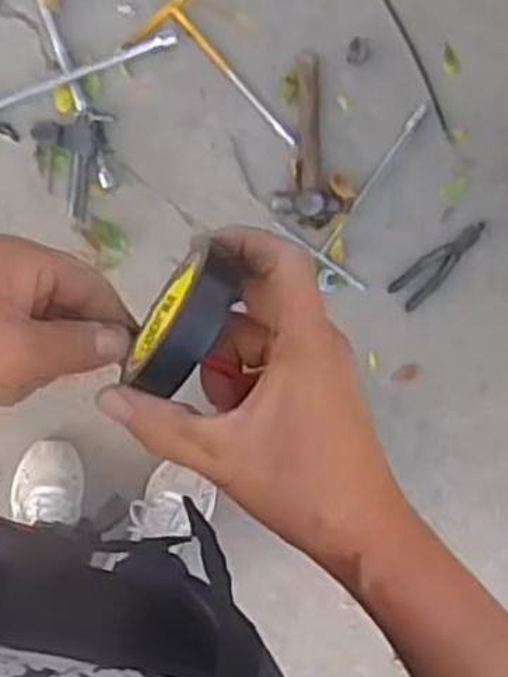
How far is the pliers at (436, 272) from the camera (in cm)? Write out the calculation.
Edge pixels: (405, 298), (485, 227)
True span across the line of sight ≈ 16.5 cm
Apparent span = sqrt((485 - 405)^2 + (298 - 227)^2) = 107 px
Focal length ≈ 890 px
Depth = focal length * true span / apparent span = 890 * 16.5 / 107 = 137.2 cm
